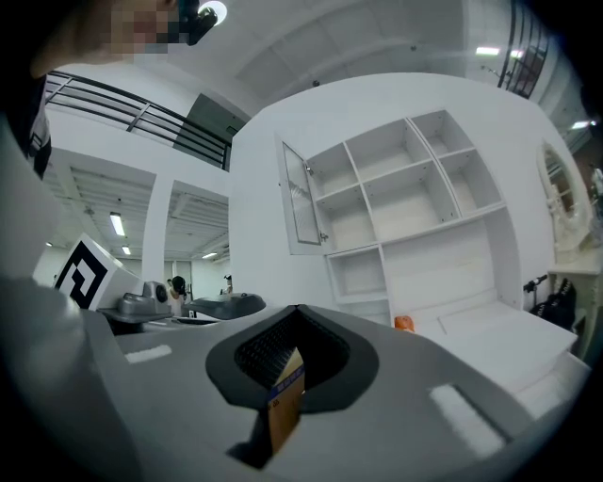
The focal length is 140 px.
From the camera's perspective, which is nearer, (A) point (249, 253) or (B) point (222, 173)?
(A) point (249, 253)

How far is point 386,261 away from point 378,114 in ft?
3.82

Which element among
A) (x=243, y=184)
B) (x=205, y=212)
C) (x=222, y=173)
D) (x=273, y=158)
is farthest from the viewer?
(x=205, y=212)

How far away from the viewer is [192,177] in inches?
57.99

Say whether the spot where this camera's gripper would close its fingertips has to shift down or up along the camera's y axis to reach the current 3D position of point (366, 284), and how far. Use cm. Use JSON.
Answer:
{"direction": "down", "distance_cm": 23.9}

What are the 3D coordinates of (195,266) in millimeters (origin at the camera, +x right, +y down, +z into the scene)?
(-4952, 1335, 5827)

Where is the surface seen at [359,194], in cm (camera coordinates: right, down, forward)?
(35.6, -26.7, 80.4)

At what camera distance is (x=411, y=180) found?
0.68 m

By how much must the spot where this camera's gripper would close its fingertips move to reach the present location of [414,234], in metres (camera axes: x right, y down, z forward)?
(0.530, -0.071, 0.450)

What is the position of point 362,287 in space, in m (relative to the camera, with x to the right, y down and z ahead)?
(0.396, 0.313, 0.847)

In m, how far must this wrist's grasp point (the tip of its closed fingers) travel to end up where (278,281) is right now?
1.17

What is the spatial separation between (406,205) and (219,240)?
4.94 meters

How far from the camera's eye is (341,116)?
1041 millimetres

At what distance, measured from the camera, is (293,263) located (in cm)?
115.2

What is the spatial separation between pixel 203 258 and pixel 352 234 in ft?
23.05

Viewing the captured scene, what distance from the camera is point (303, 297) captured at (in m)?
1.06

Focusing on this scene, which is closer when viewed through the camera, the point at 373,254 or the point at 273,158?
the point at 373,254

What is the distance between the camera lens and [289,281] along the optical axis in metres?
1.15

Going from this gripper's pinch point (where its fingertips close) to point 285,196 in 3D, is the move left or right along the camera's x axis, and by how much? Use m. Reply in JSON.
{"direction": "left", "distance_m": 0.055}

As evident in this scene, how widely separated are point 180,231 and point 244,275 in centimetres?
313.6

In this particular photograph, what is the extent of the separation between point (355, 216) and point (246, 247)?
1161 millimetres

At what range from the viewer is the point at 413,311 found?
0.66 m

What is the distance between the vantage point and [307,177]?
0.83m

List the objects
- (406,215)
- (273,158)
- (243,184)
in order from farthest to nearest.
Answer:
1. (243,184)
2. (273,158)
3. (406,215)

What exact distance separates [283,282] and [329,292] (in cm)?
41.6

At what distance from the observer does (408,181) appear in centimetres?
68.7
